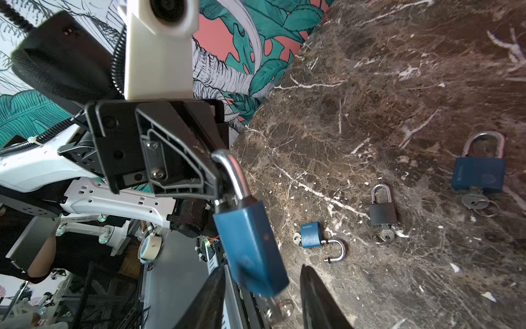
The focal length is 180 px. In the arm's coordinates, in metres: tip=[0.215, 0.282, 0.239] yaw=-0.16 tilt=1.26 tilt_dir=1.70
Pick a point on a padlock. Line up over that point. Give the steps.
Padlock: at (243, 227)
Going straight down, the gripper lands at: (258, 276)
Offset right in the picture ≈ 0.011 m (measured in the arm's xy plane; from this camera angle, the point appears left of the landing spot)
Offset up in the picture ≈ 0.014 m
Picture right, in the arm's axes = (cos(yaw), sin(yaw)) = (cos(-0.16), sin(-0.16)) = (0.987, -0.159)
Picture up, in the arm's axes = (-sin(yaw), cos(yaw)) = (0.159, 0.987)
Move = offset right · picture right + offset up · picture up = 0.011 · (0.987, -0.159) + 0.014 · (0.159, 0.987) = (0.013, 0.012) m
Goal = tip + move = (0.215, 0.282) + (0.013, 0.012) = (0.228, 0.294) m
Distance to move = √(0.013² + 0.012²) = 0.018 m
Lined up already (within 0.02 m)? 0.018 < 0.02, so yes
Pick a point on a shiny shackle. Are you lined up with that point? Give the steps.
Shiny shackle: at (380, 185)
Going straight down, the gripper lands at: (258, 276)
Offset right in the picture ≈ 0.055 m
Offset up in the picture ≈ 0.136 m
Picture right, in the arm's axes = (cos(yaw), sin(yaw)) = (cos(-0.16), sin(-0.16)) = (0.987, -0.159)
Picture up, in the arm's axes = (-sin(yaw), cos(yaw)) = (0.159, 0.987)
Move = offset right · picture right + offset up · picture up = 0.055 · (0.987, -0.159) + 0.136 · (0.159, 0.987) = (0.076, 0.125) m
Goal = tip + move = (0.215, 0.282) + (0.076, 0.125) = (0.291, 0.407) m
Distance to move = √(0.076² + 0.125²) = 0.146 m
Lined up (within 0.02 m)? 0.146 ≥ 0.02, so no
